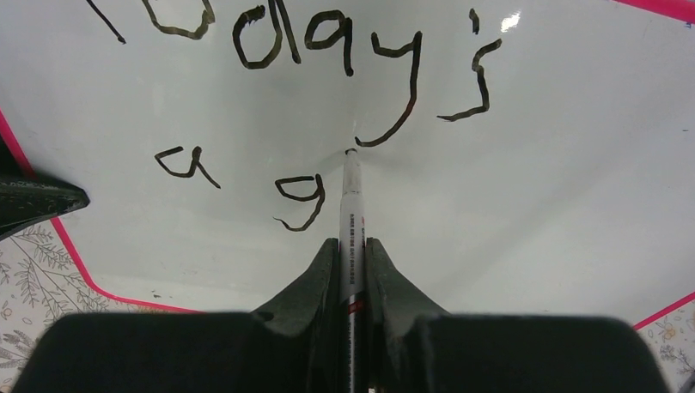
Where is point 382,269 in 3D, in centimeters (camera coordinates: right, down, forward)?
(1.0, 2.1, 10.8)

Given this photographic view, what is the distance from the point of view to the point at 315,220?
215 millimetres

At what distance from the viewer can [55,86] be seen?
166 millimetres

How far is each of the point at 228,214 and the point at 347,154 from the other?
87 mm

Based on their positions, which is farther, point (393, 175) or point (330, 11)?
point (393, 175)

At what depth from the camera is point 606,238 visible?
206mm

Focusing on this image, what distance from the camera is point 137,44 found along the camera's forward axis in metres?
0.149

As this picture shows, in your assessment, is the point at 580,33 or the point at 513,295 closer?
the point at 580,33

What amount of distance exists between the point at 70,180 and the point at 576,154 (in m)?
0.265

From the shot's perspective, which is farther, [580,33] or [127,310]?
[127,310]

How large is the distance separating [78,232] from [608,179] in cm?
31.2

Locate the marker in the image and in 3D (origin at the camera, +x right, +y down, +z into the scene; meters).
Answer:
[351,207], at (0.002, 0.004, 0.150)

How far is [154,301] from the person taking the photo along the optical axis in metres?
0.304

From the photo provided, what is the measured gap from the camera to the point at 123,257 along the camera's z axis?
262mm

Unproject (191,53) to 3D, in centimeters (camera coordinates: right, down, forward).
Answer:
(-6.3, -5.7, 15.0)

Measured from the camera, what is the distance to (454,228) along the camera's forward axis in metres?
0.211

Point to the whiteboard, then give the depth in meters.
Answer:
(554,181), 0.180 meters

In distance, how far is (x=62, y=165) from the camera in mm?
201
